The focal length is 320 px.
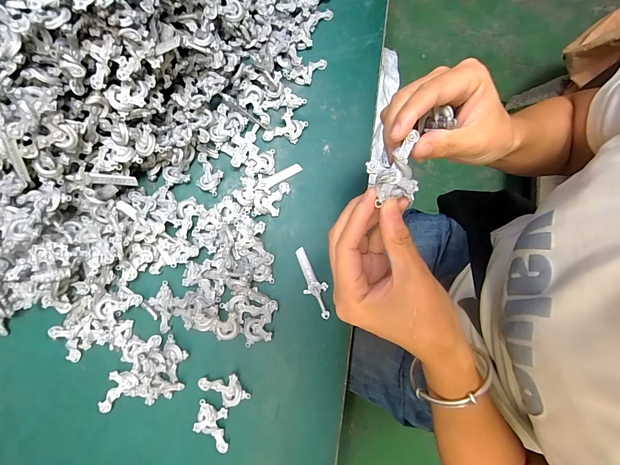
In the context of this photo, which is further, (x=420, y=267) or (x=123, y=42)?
(x=123, y=42)

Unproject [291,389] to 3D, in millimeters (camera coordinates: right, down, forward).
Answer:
(-18, 160, 331)

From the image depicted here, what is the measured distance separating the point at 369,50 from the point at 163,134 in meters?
0.263

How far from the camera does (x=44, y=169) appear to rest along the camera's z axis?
0.290 m

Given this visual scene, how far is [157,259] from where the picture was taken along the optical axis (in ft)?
1.134

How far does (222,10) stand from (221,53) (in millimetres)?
46

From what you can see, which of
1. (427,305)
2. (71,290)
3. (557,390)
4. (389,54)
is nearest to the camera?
(427,305)

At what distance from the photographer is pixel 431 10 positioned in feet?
4.229

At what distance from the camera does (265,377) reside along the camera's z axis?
33.3 centimetres

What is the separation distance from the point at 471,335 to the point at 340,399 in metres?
0.191

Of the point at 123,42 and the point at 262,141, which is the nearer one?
the point at 123,42

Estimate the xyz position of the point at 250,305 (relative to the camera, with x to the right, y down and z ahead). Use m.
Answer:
(-0.062, 0.076, 0.337)

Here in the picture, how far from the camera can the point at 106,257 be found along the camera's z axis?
1.041 feet

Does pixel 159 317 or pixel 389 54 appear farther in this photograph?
pixel 389 54

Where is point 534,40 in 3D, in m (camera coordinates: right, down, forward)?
(0.873, -0.748, 1.261)

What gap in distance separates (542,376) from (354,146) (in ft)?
0.897

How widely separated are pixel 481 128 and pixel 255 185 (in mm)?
225

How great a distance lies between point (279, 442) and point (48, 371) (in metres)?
0.242

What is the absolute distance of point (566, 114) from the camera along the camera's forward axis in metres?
0.340

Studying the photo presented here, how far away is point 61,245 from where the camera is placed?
1.009 ft

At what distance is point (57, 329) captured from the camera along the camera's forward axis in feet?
1.059

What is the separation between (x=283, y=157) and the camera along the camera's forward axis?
0.373m

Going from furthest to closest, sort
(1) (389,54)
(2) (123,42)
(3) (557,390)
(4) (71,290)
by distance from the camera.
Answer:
(1) (389,54)
(4) (71,290)
(2) (123,42)
(3) (557,390)
